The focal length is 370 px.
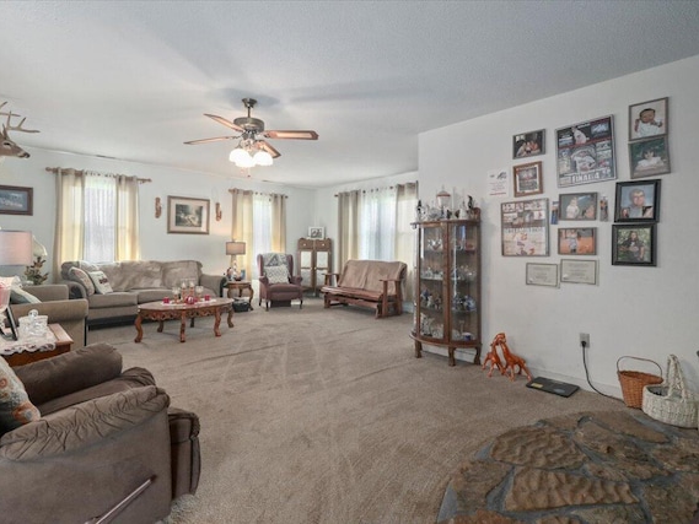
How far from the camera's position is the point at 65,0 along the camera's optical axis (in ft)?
6.59

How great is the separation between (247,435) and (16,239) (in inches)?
75.2

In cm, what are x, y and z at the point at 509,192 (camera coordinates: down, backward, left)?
(-67, -353, -151)

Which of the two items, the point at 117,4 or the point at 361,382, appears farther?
the point at 361,382

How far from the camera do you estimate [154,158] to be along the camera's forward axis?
19.0 feet

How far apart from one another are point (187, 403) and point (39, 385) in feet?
3.68

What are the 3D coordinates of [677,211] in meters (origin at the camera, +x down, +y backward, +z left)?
(-0.36, -2.67, -2.32)

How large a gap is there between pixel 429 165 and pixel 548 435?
9.56 ft

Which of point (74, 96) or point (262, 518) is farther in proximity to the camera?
point (74, 96)

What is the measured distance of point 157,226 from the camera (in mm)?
6379

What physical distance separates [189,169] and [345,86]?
4527mm

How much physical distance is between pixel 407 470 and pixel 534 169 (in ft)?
9.08

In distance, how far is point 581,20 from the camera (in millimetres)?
2207

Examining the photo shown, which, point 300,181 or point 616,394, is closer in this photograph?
point 616,394

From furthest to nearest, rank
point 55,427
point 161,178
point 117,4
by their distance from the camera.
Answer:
1. point 161,178
2. point 117,4
3. point 55,427

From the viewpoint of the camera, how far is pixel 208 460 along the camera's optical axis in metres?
1.93

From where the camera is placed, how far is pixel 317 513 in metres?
1.58

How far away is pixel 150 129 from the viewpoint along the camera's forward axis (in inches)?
167

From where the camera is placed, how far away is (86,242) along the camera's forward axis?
222 inches

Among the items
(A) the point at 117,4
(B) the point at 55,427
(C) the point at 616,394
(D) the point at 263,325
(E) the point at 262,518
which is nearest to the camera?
(B) the point at 55,427

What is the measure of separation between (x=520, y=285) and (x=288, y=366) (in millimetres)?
2319

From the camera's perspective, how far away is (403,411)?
258 centimetres

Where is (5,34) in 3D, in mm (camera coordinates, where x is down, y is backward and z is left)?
(-1479, -2322, 2240)
